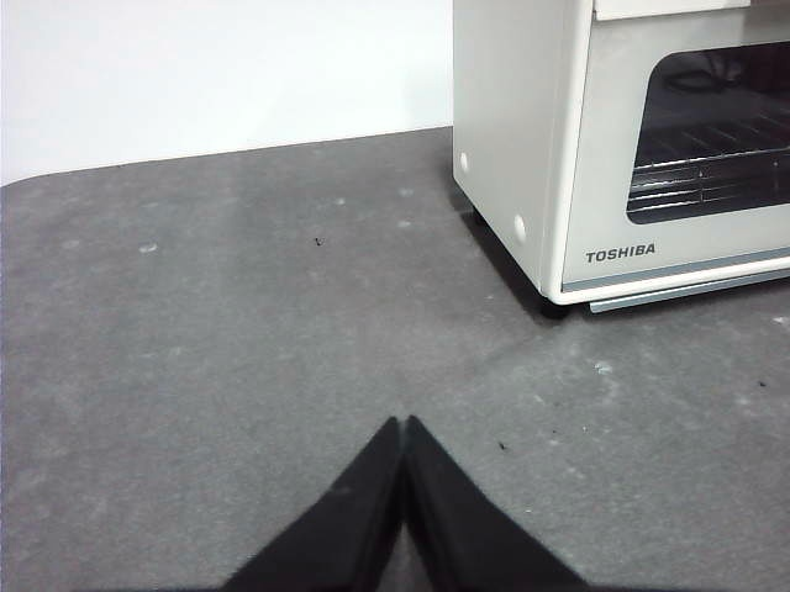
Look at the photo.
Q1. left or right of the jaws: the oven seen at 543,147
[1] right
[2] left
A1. 1

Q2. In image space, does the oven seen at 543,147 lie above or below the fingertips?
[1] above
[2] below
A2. 1

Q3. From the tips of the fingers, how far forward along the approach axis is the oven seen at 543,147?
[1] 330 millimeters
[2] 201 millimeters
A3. 2

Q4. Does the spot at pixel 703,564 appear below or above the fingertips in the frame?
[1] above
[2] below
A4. 2

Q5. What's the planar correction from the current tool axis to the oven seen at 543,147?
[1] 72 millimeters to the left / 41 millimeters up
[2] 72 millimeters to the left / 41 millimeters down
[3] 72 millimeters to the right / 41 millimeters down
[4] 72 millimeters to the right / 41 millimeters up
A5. 4

